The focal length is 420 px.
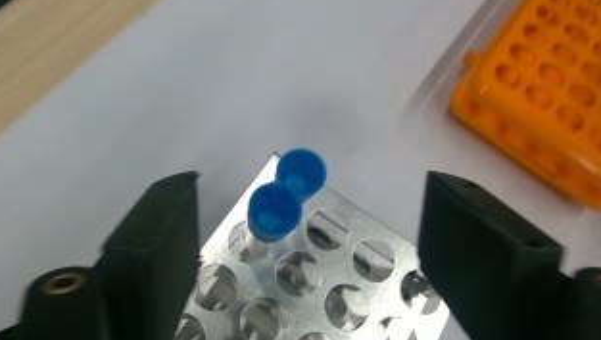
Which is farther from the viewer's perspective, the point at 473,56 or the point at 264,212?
the point at 473,56

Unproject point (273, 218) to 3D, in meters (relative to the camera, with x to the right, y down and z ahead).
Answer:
(-0.008, 0.015, 0.127)

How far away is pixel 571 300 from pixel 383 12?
0.308 m

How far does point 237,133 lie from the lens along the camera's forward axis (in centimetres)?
27.5

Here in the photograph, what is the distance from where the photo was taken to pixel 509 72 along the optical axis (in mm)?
275

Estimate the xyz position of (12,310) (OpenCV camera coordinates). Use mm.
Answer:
(-155, 75, 211)

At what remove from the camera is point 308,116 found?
0.949 feet

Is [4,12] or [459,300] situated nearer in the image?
[459,300]

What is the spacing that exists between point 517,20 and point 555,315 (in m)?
0.272

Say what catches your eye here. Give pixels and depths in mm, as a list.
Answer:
- metal rack [317, 319]: 166 mm

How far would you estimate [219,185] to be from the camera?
259 mm

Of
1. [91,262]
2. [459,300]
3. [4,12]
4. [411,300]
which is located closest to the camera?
[459,300]

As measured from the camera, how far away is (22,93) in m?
0.282

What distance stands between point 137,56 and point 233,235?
176mm

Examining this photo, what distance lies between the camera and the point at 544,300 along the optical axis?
7.2 cm

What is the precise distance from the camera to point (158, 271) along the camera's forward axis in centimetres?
6.9

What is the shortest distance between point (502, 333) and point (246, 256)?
0.371 ft

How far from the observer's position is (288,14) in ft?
1.054
